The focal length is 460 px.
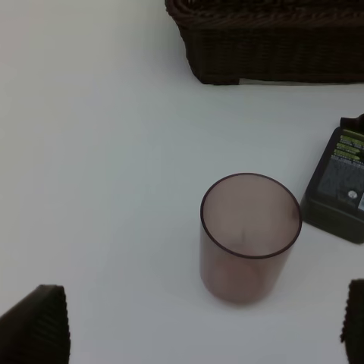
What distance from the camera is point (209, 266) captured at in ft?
1.073

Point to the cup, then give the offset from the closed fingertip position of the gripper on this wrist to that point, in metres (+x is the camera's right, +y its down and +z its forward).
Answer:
(250, 235), offset (0.048, 0.012, 0.239)

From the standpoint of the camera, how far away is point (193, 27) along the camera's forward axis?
16.96 inches

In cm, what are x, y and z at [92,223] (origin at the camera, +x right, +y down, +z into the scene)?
(-7.8, 3.6, 40.6)

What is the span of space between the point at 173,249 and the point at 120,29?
0.314 meters

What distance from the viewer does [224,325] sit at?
35.1cm

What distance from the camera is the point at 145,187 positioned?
0.429 meters

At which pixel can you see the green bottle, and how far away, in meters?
(352,182), 0.393 meters

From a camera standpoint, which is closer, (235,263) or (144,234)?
(235,263)

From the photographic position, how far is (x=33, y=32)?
0.570 meters

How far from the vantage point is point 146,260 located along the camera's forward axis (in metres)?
0.384

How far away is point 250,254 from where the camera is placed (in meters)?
0.375

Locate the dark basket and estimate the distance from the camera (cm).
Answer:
(295,54), 46.4 cm

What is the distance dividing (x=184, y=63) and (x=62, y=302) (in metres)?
0.452

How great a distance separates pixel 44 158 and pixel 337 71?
31.4cm

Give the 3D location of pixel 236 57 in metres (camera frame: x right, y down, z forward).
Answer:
(0.055, -0.127, 0.468)

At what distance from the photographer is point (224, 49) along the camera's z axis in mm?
458

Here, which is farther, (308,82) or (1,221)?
(308,82)

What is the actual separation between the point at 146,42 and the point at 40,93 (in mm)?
143

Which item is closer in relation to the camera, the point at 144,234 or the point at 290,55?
the point at 144,234
